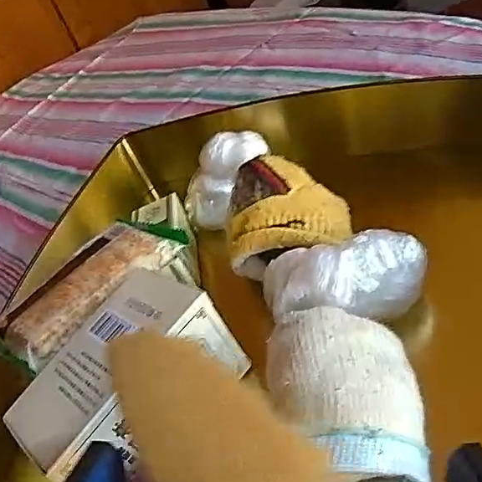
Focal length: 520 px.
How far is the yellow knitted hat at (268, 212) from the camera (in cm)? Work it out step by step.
Actual size: about 5.5 cm
Opposite edges: (227, 231), (324, 187)
Apparent size = sqrt((324 - 227)^2 + (231 - 187)^2) = 107 px
Distance = focal length * actual size / apparent size = 520 * 5.5 / 107 = 26.7 cm
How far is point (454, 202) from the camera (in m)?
0.28
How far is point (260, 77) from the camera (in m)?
0.45
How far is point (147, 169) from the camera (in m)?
0.37
